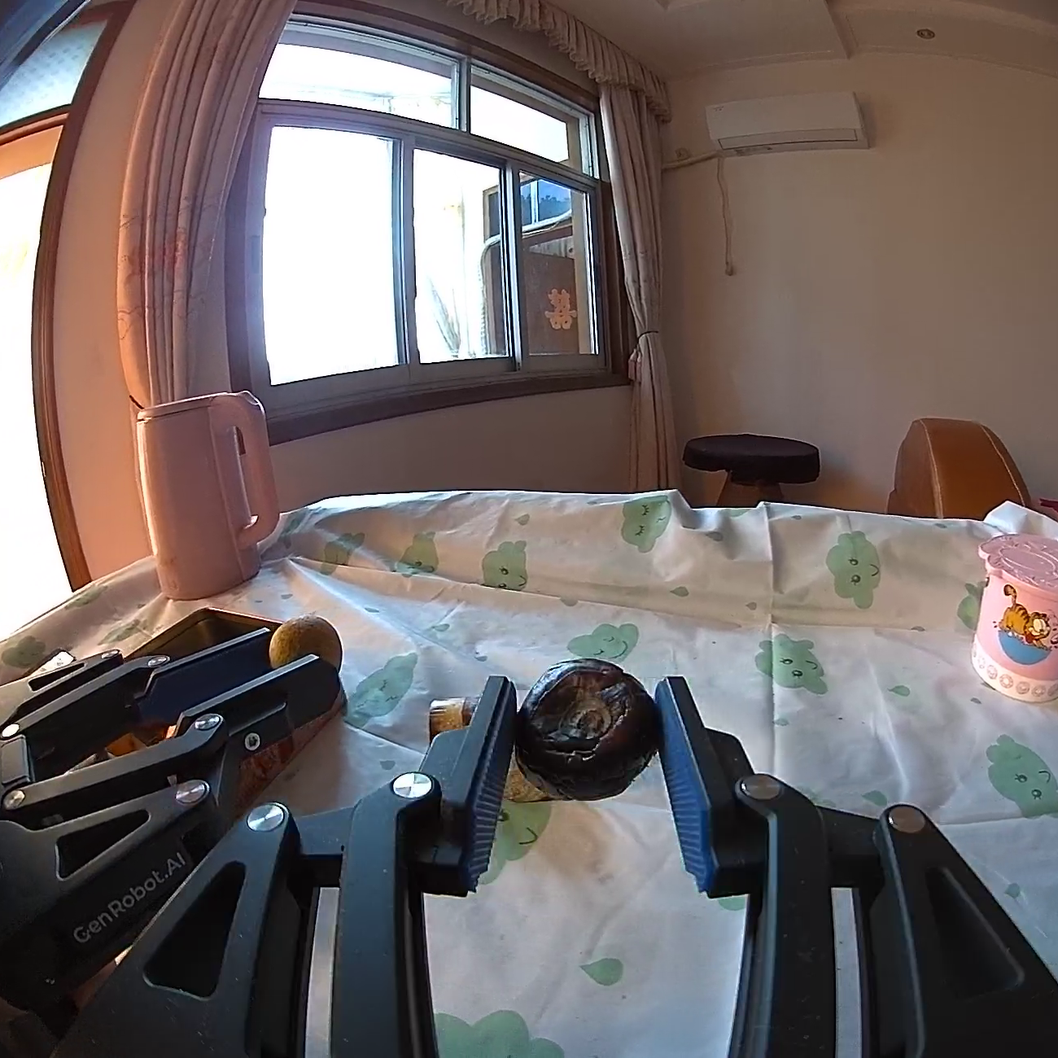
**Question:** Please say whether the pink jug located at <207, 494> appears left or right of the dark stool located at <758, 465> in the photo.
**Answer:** Left.

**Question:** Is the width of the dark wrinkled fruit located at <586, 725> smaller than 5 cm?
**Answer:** Yep.

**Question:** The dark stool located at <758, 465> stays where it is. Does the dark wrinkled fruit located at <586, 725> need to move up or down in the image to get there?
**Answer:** Up.

